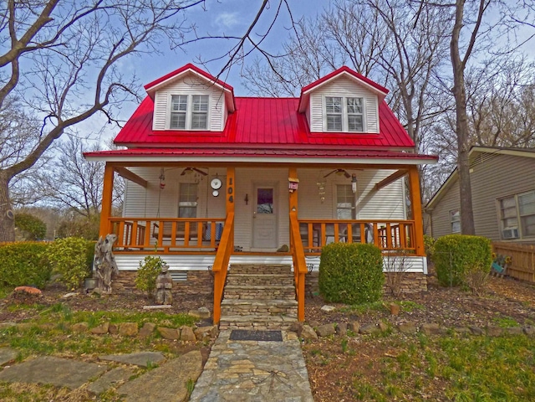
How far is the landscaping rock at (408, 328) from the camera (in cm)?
468.4
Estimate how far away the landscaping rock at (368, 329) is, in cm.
463.7
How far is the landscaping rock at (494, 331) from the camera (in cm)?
450.4
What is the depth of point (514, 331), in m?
4.523
